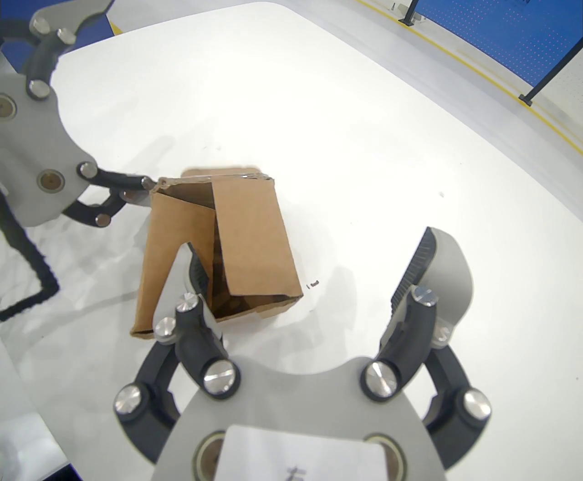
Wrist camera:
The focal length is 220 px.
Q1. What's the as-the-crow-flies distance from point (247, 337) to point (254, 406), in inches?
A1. 5.0 inches

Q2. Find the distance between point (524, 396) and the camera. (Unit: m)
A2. 0.184 meters

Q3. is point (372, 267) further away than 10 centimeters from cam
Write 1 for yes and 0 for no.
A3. 1

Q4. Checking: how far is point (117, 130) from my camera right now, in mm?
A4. 234 millimeters

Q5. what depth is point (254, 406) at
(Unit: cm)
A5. 5.2 centimeters

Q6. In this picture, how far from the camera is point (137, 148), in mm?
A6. 228 millimeters

